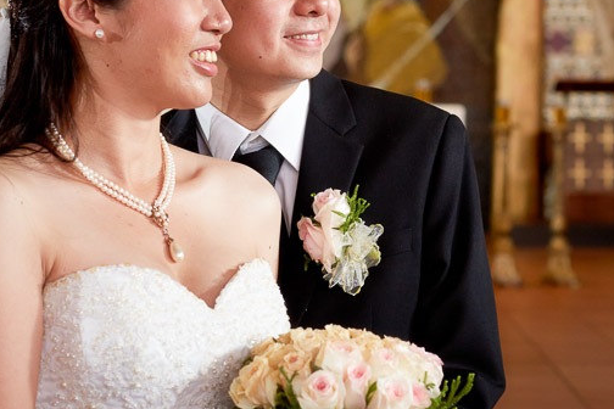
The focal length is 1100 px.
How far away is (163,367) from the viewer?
173cm

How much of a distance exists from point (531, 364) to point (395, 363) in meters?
3.56

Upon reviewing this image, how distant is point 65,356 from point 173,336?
163mm

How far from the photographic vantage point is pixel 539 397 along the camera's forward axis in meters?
4.32

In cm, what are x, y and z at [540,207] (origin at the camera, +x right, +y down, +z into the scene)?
(251, 3, 1177)

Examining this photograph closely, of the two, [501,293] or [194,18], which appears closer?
[194,18]

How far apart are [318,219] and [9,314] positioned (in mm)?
591

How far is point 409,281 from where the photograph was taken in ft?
6.83

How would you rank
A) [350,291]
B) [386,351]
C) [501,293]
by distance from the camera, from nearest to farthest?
[386,351] < [350,291] < [501,293]

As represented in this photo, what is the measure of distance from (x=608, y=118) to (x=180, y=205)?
10375 millimetres

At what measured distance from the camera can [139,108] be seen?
179cm

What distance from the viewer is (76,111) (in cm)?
181

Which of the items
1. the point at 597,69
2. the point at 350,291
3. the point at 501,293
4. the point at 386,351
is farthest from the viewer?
the point at 597,69

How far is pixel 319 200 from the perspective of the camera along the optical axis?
6.38ft

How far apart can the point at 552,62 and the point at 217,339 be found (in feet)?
35.0

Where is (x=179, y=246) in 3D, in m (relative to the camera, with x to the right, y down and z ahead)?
(-0.21, 0.07, 1.83)

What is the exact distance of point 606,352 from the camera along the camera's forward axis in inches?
207

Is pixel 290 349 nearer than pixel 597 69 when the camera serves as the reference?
Yes

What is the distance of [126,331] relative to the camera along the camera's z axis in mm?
1689

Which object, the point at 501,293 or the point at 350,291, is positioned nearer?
the point at 350,291

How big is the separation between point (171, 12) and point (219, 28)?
8cm

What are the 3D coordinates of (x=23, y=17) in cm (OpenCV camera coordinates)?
(-46, -30, 181)

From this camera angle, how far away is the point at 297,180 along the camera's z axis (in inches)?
84.3
